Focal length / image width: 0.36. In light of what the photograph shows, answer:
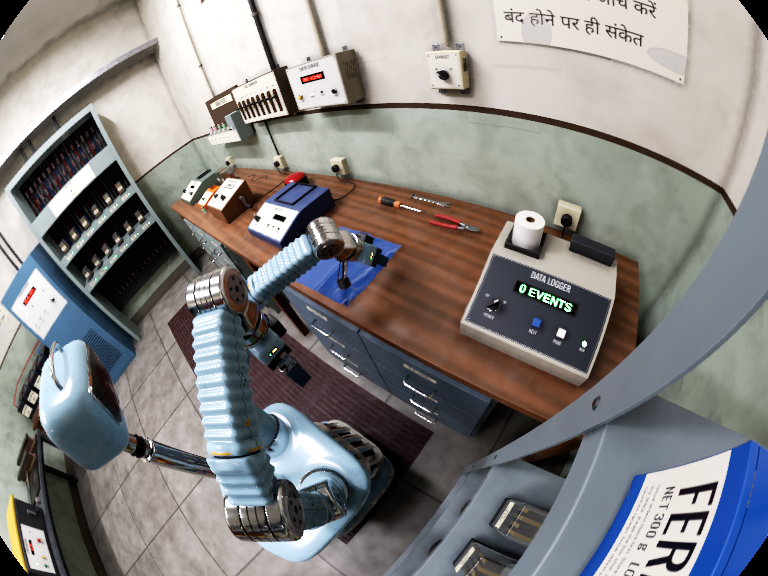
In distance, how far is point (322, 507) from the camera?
1.429 feet

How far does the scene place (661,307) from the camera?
1.976ft

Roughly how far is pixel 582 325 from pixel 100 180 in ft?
10.865

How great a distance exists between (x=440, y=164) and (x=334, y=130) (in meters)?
0.521

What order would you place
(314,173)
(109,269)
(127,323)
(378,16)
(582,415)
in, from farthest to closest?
(127,323) > (109,269) > (314,173) > (378,16) > (582,415)

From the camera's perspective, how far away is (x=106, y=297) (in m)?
1.779

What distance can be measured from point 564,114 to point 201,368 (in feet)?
3.072

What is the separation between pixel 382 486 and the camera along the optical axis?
3.162 feet

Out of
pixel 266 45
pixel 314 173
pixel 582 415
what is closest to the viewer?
pixel 582 415

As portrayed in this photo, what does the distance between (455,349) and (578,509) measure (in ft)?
1.777

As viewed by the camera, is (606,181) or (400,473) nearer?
(606,181)

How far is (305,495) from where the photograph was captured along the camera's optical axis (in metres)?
0.374

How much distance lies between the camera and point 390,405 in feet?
4.407

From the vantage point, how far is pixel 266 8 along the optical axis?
2.172ft

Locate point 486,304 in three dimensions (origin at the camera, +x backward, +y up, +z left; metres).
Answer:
(-0.557, -0.035, -0.218)

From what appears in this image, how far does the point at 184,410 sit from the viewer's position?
4.874 feet

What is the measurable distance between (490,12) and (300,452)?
142.1 cm

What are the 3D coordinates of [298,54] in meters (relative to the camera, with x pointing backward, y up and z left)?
(-0.822, 0.978, 0.358)

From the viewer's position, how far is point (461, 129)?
76.0 cm

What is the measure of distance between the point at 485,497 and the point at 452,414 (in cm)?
57.9

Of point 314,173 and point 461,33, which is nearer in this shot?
point 461,33

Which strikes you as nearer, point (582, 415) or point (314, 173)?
point (582, 415)

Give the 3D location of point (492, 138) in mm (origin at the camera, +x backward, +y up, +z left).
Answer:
(-719, 462, -335)
